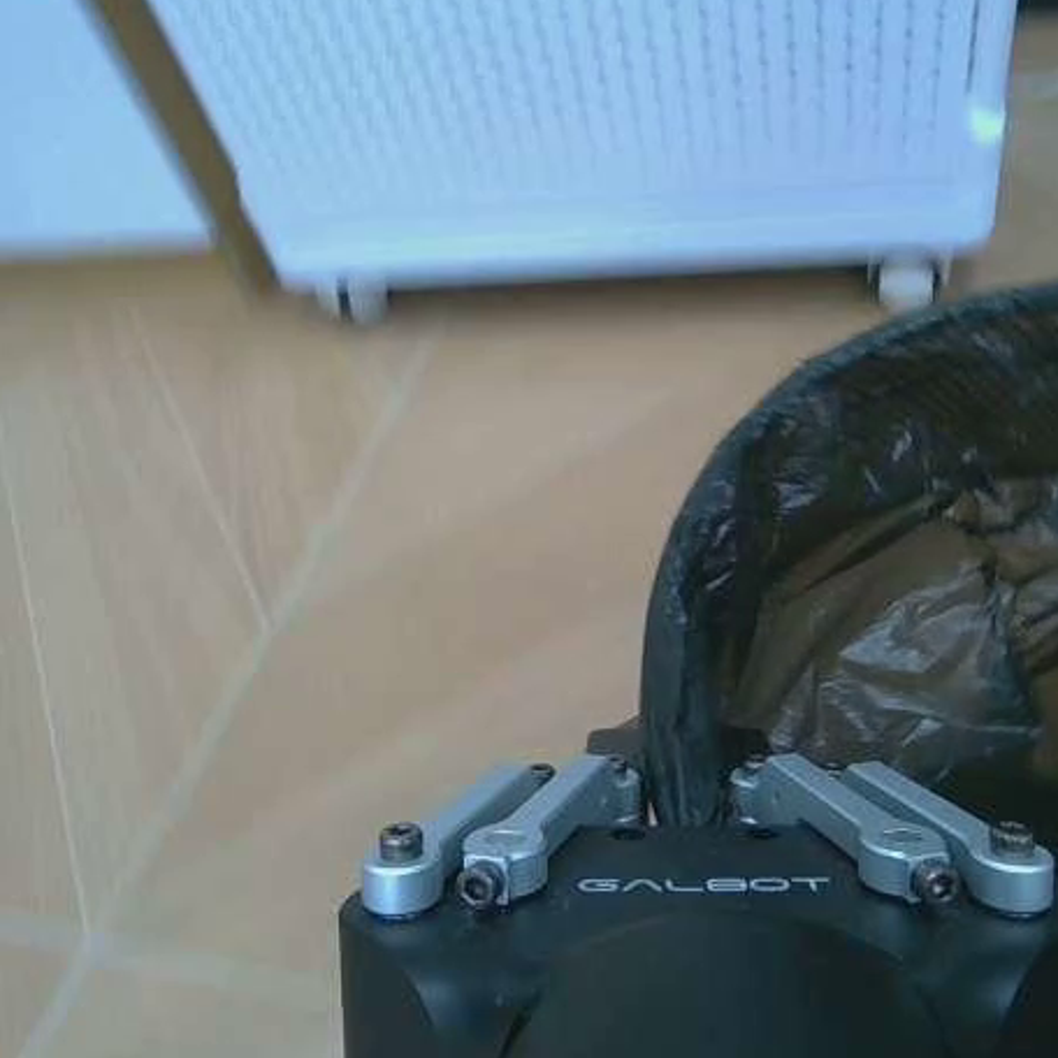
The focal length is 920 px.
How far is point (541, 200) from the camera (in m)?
0.65
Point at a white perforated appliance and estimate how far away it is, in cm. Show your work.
Pixel: (425, 124)
Endpoints: (221, 139), (1001, 139)
Span in pixels = 1001 - 221 = 780 px
True span ≈ 53.8 cm
Distance from the camera = focal length × true span / span in pixels = 920 × 53.8 / 780 = 63.5 cm
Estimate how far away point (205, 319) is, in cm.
81.9
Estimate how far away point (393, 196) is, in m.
0.67
